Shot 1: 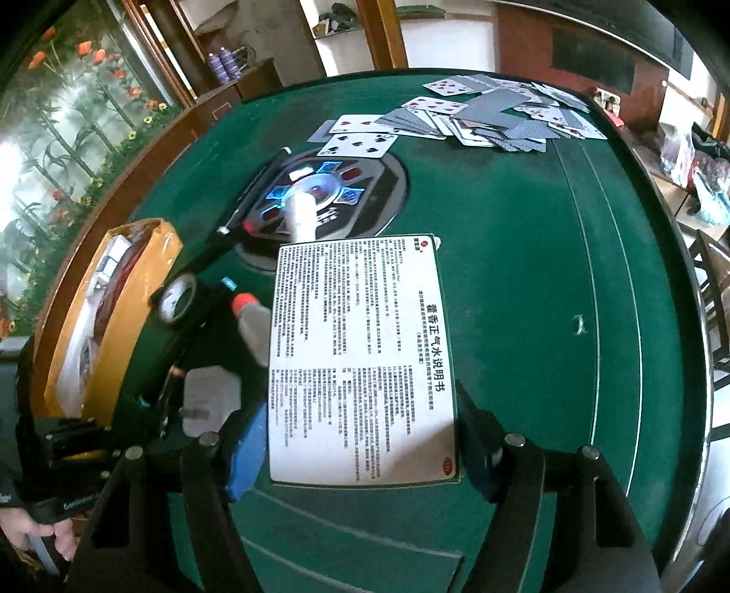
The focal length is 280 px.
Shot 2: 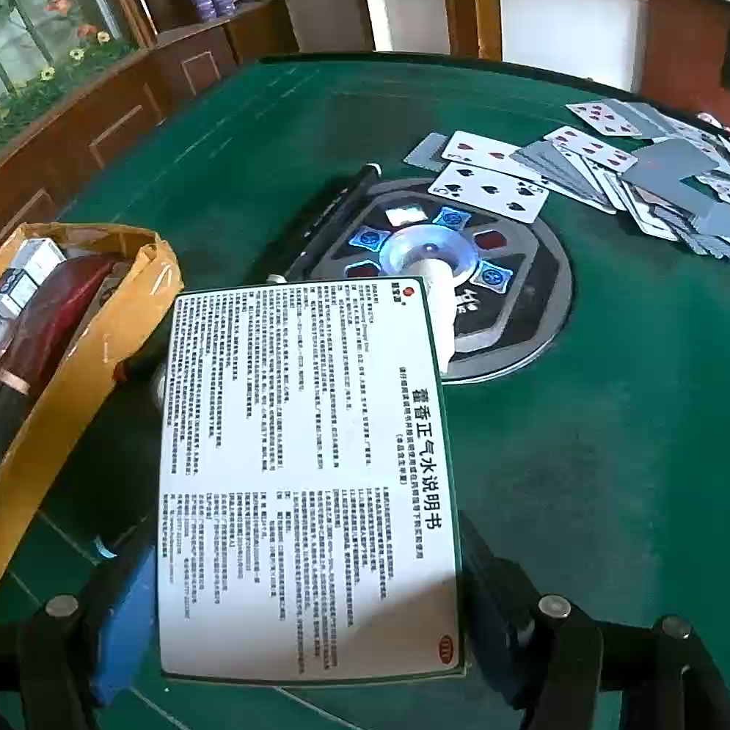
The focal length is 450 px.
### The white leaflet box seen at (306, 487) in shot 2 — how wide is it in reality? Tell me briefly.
6.8 centimeters, roughly.

